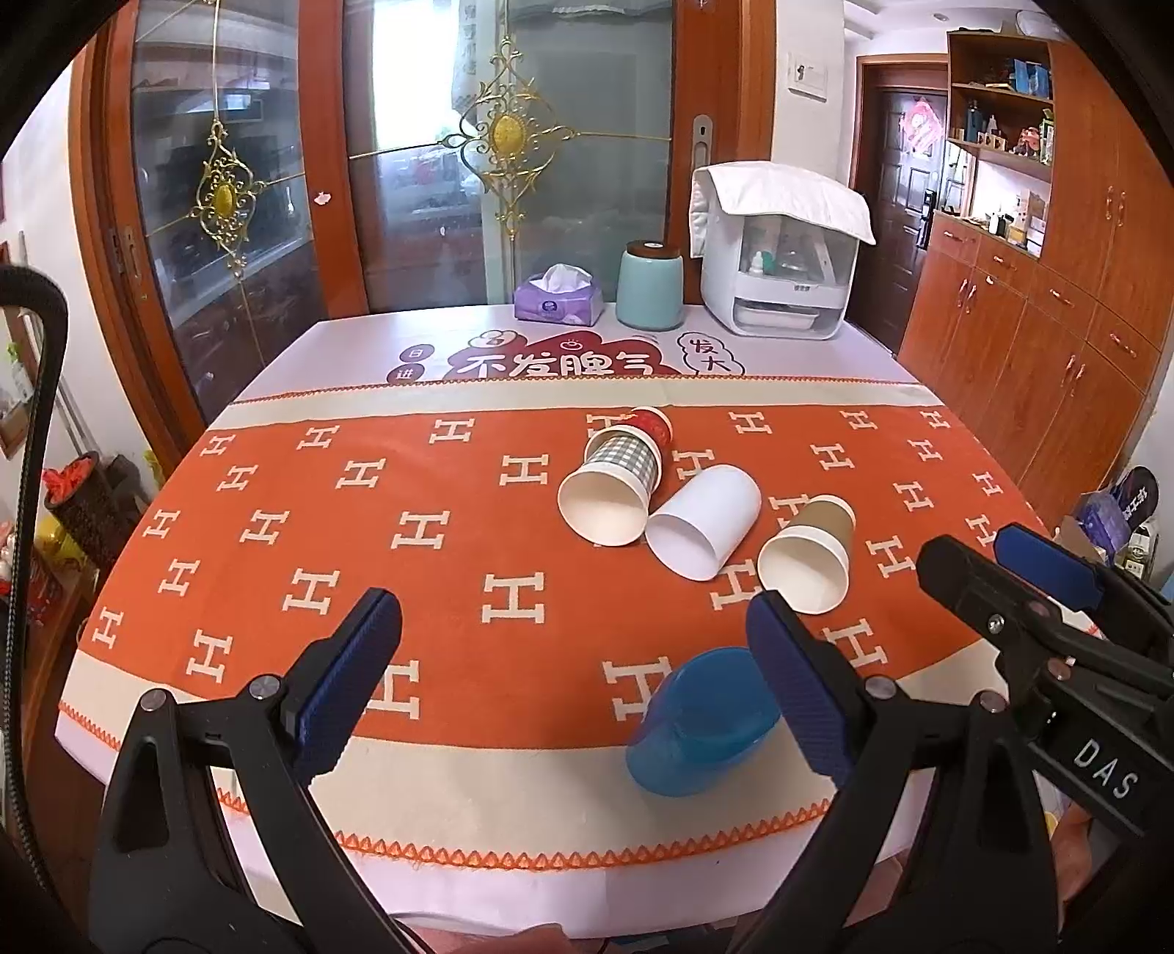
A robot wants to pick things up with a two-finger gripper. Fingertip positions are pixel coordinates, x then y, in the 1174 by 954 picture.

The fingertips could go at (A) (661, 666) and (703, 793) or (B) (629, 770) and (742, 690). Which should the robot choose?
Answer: A

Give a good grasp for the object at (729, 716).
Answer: [[667, 668], [726, 786]]

